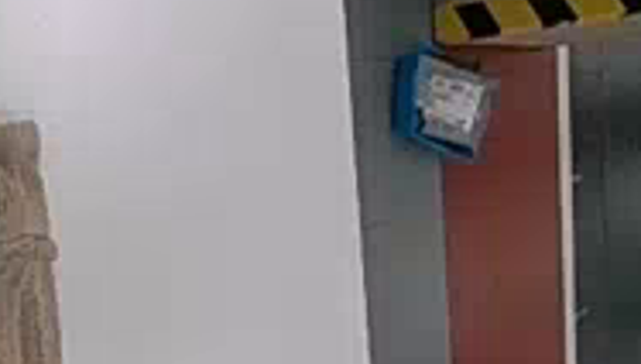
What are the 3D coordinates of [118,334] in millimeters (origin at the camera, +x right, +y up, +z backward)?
(-76, -57, -268)

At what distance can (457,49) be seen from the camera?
2229 millimetres

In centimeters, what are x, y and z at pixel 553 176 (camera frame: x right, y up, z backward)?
(80.4, 1.2, -270.5)

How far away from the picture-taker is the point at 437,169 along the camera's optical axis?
208.9cm

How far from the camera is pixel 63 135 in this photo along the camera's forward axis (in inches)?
9.97

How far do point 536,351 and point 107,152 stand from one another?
252.0 centimetres

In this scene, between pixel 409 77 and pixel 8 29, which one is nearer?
pixel 8 29

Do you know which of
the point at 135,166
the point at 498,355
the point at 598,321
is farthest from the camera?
the point at 598,321

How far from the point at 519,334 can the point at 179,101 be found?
7.711ft

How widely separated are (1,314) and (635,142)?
357.6 cm

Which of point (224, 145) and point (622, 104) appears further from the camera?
point (622, 104)

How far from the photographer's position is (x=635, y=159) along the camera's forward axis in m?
3.475

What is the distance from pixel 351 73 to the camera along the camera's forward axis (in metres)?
1.784

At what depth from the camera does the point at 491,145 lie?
2347mm

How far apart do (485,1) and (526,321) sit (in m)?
1.102

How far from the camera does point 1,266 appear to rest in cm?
23.0

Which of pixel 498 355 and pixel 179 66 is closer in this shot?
pixel 179 66

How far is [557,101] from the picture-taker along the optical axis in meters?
2.725

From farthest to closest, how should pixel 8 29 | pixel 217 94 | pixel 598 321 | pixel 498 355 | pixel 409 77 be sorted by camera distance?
pixel 598 321, pixel 498 355, pixel 409 77, pixel 217 94, pixel 8 29

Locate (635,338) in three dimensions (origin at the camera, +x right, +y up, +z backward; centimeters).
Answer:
(140.9, -71.0, -345.6)

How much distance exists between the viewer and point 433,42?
2.077 meters

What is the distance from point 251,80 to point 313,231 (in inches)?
3.12

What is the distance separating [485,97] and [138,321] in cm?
174.3
